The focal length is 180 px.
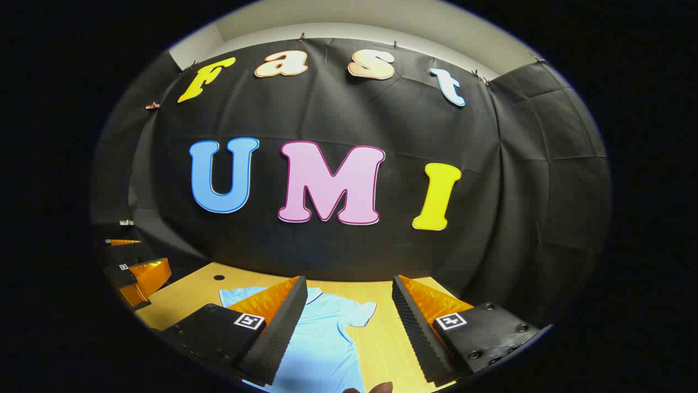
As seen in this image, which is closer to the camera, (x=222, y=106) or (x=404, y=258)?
(x=222, y=106)

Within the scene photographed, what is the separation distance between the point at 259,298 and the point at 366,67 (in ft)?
2.593

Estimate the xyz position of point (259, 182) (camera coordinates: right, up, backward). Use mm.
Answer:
(-293, 54, -522)

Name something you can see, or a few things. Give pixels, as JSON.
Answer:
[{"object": "table", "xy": [189, 300]}, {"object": "shirt", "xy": [326, 334]}]

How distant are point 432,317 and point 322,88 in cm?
67.9

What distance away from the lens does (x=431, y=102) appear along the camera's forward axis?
0.577 m

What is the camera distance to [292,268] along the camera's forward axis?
62.9 cm

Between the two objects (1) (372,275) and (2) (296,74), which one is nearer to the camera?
(2) (296,74)

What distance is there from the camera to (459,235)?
2.229 ft

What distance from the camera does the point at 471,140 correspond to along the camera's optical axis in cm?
62.4

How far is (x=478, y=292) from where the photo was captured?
64.0 cm

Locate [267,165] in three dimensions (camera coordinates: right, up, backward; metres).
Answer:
(-0.260, 0.113, -0.514)

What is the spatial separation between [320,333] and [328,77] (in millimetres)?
911

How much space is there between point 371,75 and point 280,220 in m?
0.700

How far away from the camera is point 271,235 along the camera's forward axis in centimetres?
57.8

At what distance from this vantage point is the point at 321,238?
604 mm

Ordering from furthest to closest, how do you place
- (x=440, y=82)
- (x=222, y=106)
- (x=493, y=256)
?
(x=493, y=256) → (x=440, y=82) → (x=222, y=106)

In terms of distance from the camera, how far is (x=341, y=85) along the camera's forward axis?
518 mm
